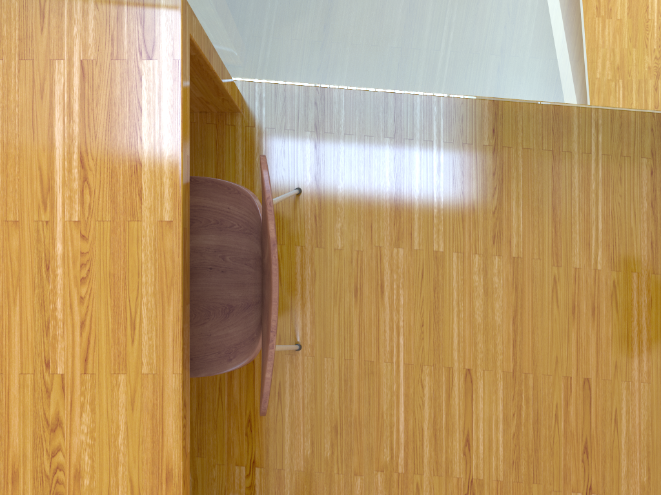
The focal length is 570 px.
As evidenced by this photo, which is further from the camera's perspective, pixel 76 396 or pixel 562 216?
pixel 562 216

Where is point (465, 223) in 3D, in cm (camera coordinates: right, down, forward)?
(35, -6, 150)

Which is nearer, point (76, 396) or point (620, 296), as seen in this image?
point (76, 396)

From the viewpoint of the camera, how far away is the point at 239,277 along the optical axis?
3.71 feet

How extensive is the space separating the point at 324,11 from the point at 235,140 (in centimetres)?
56

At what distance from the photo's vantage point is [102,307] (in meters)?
0.90

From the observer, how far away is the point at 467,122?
1504 mm

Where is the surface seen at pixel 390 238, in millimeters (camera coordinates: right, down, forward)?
(159, -25, 1504)

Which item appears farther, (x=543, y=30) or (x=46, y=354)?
(x=543, y=30)

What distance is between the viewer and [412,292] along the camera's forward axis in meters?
1.50

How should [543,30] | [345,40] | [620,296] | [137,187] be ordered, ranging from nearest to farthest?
[137,187]
[543,30]
[345,40]
[620,296]

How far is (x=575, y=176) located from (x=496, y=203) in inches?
8.6

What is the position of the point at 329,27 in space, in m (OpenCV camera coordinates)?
(0.00, -0.42, 1.09)

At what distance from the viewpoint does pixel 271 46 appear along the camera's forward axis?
1221 millimetres

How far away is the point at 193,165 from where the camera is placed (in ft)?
4.94

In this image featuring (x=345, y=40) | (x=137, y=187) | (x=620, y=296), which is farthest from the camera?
(x=620, y=296)

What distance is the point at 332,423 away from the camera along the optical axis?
1504 mm

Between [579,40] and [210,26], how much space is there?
27.8 inches

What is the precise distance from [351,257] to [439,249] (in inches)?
9.1

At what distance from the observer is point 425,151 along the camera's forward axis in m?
1.50

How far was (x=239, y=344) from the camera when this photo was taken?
1120 millimetres

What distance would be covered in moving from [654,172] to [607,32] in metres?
0.63

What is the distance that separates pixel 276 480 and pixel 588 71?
4.07ft
